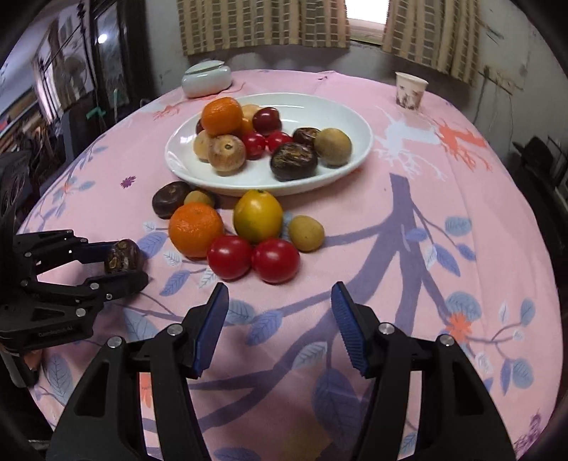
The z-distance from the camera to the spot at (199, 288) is 15 cm.
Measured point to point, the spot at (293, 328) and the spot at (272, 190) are 10 cm apart.
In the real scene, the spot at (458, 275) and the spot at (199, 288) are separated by 22 cm, point to point.
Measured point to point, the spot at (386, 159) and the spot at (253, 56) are 112 cm apart.
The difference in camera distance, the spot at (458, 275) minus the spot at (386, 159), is -10 cm.
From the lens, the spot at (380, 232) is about 18 cm away.
